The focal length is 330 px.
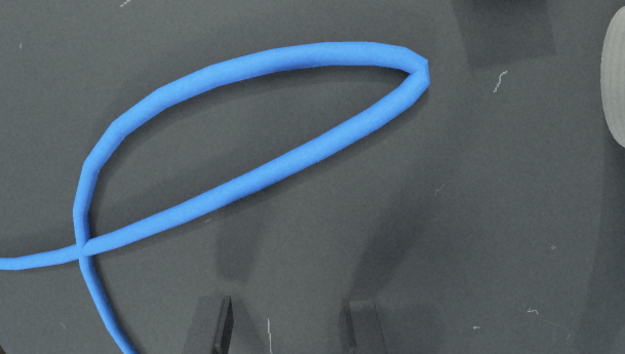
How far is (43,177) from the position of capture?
0.101 meters

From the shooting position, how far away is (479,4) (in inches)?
3.29

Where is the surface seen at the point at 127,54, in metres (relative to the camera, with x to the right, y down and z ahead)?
(-0.058, -0.040, 0.087)

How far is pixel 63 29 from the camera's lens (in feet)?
0.267

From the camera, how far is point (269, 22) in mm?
86

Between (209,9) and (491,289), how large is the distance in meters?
0.152

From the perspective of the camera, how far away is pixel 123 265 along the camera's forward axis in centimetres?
11.6

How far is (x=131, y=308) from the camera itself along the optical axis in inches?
4.95

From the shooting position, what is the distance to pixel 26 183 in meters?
0.102

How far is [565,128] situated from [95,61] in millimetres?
170

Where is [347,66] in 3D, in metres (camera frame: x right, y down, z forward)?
(0.011, -0.032, 0.091)

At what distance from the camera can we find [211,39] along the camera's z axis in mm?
87

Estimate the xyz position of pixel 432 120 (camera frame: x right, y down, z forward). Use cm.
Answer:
(3.8, -1.8, 9.7)

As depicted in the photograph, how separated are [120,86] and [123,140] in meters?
0.019

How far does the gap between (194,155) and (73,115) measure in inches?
1.97

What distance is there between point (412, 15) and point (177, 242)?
11.1 centimetres

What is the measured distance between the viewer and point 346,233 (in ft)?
0.365

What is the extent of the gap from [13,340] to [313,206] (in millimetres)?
252
